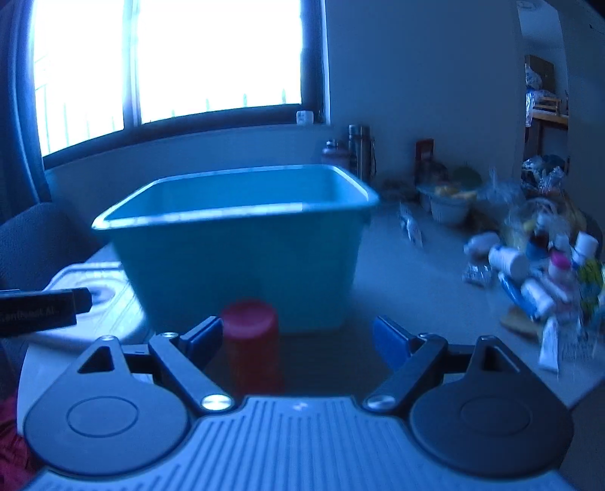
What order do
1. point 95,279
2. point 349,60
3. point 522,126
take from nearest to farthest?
point 95,279, point 349,60, point 522,126

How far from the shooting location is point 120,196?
2.804ft

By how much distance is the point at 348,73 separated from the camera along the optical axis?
0.729m

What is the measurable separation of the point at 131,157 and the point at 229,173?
62.2 centimetres

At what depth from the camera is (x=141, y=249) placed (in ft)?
0.853

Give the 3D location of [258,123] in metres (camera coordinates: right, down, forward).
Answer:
(-0.144, -0.467, 0.918)

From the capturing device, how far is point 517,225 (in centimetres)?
50.2

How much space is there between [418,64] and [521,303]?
0.795 metres

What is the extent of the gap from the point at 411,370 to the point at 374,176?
858 mm

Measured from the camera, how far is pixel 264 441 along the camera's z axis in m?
0.043

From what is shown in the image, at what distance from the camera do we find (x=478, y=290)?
1.337 feet

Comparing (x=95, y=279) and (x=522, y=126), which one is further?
(x=522, y=126)

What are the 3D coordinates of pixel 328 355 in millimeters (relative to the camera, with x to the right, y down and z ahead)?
(34, 118, 316)

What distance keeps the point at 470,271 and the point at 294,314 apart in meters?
0.343

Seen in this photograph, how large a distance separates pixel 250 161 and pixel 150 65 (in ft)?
1.995

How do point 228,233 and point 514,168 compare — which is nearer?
point 228,233

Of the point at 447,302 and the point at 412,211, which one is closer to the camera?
the point at 447,302

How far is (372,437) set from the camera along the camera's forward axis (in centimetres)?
4.3

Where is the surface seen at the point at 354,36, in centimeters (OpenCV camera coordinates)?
(17.1, -68.0, 67.0)

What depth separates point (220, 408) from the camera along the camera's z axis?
53mm

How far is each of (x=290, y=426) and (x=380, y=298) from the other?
387mm

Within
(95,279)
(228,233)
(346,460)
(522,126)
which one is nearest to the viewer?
(346,460)

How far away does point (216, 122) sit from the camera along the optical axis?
2.977ft
